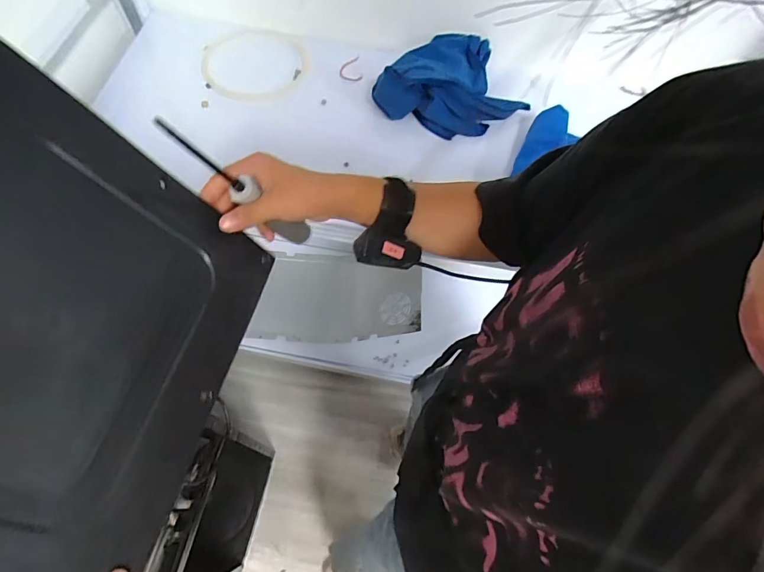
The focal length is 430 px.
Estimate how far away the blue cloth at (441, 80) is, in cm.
72.2
